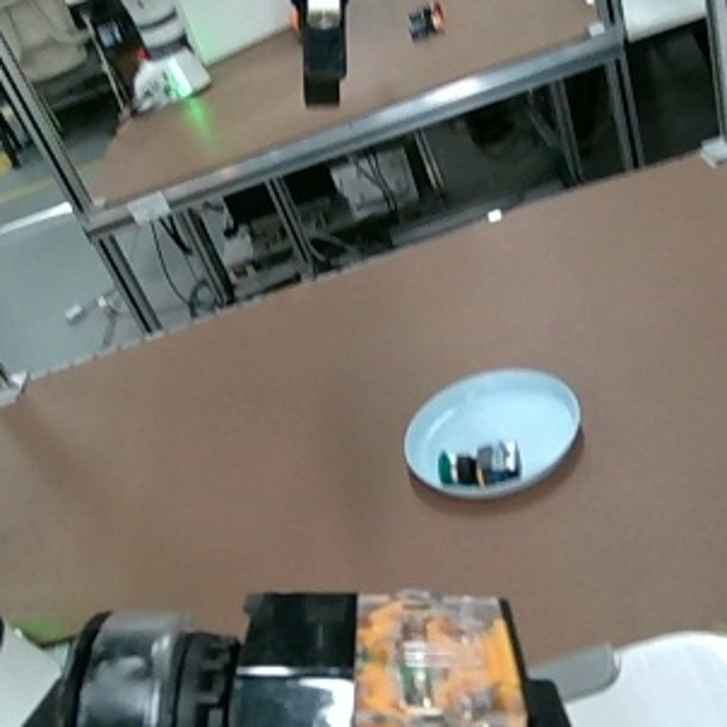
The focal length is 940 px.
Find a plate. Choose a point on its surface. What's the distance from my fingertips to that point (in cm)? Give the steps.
Where the fingertips would meet: at (312, 724), depth ≈ 16.4 cm
Plate: at (521, 405), depth ≈ 99.6 cm
Forward = object depth - fingertip depth = 99.6 - 16.4 = 83.2 cm
Right of the fingertips ≈ 16.7 cm
Down from the fingertips ≈ -3.8 cm
Total distance = √(forward² + right² + down²) = √(83.2² + 16.7² + (-3.8)²) = 84.9 cm
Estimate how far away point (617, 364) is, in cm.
101.5
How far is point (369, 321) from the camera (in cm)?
124.7
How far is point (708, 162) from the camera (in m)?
1.300
